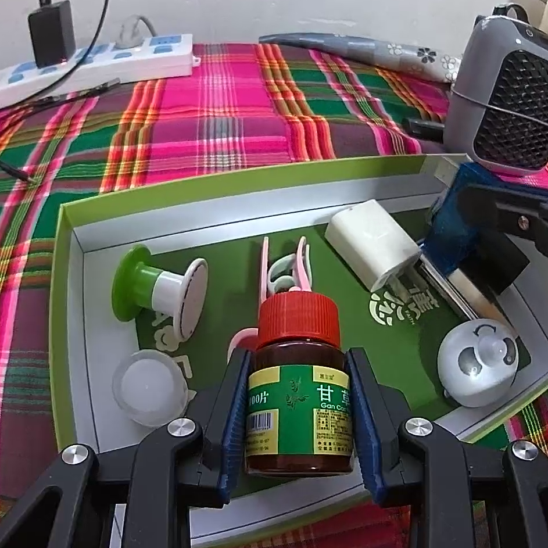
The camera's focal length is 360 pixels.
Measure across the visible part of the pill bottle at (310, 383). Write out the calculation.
Physical span ~ 2.9 cm
Edges: (248, 383), (349, 383)
Span in the image = 349 - 248 = 101 px
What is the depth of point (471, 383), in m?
0.134
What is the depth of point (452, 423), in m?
0.137
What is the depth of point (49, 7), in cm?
21.4
